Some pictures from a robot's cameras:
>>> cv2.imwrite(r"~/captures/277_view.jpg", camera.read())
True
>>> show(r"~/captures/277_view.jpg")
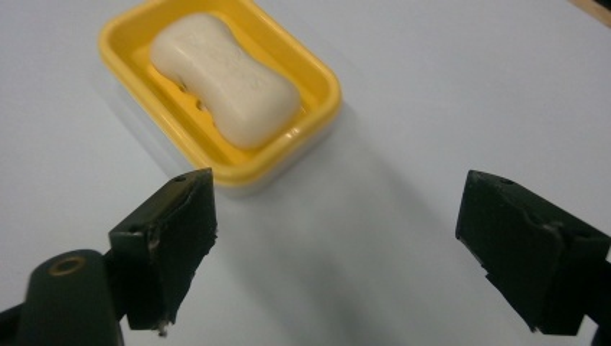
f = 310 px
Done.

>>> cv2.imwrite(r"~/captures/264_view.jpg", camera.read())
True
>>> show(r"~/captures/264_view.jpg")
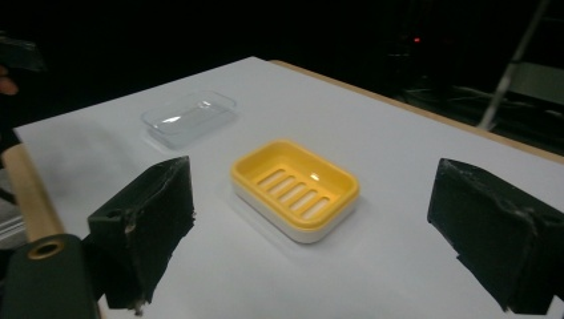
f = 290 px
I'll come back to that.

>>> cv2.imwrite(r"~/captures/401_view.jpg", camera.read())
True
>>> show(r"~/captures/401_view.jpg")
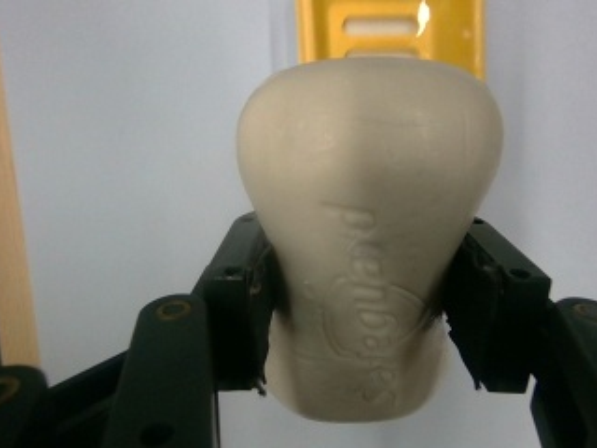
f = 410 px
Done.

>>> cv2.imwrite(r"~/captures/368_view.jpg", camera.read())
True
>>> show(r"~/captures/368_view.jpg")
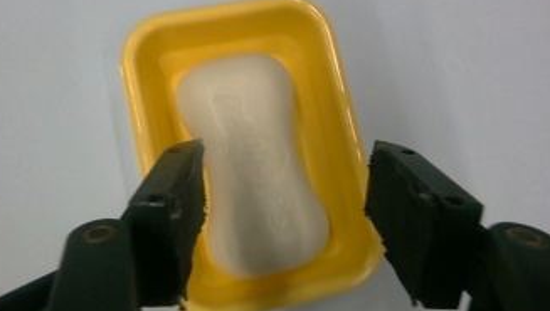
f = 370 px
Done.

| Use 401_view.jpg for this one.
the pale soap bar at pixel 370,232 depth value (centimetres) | 6.6 |
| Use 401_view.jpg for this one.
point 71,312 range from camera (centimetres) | 23.7 |
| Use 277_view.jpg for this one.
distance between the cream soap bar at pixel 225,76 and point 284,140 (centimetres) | 4.8 |
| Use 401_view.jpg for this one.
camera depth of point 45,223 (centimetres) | 23.0 |
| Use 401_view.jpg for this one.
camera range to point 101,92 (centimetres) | 22.4 |
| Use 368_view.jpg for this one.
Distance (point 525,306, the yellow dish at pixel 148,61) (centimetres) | 14.8 |
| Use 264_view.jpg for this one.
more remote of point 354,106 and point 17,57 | point 354,106 |
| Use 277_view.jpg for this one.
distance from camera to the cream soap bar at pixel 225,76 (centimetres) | 16.6 |
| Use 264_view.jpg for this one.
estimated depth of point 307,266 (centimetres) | 26.8 |
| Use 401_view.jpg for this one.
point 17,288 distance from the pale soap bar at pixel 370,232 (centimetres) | 26.4 |
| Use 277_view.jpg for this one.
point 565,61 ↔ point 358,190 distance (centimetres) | 21.4 |
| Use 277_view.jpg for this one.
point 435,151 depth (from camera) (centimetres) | 21.0 |
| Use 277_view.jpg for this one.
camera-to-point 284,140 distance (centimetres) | 16.1 |
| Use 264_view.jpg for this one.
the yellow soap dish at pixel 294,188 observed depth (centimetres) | 33.6 |
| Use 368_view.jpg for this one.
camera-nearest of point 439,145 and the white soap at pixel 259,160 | white soap at pixel 259,160 |
